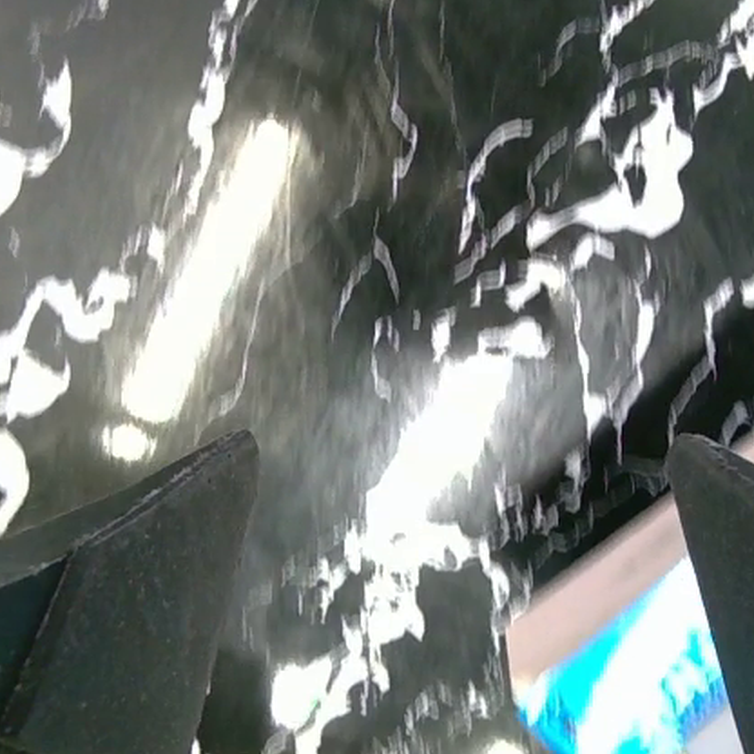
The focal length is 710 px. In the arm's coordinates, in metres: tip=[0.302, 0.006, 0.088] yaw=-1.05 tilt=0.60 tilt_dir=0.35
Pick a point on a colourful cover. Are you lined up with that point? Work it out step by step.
Colourful cover: pixel (618, 707)
Spot straight below the gripper: (445, 346)
Gap right in the image ≈ 0.044 m
Gap up in the image ≈ -0.089 m
Image right, in the arm's axes = (cos(yaw), sin(yaw)) = (cos(-1.05), sin(-1.05)) = (0.498, -0.867)
Image up, in the arm's axes = (-sin(yaw), cos(yaw)) = (0.867, 0.498)
Move = gap right × image right + gap up × image up = 0.044 × (0.498, -0.867) + (-0.089) × (0.867, 0.498) = (-0.055, -0.082) m
Target = tip + move = (0.302, 0.006) + (-0.055, -0.082) = (0.247, -0.076) m
Length of the move = √((-0.055)² + (-0.082)²) = 0.099 m
Lined up (within 0.02 m)? 0.099 ≥ 0.02, so no
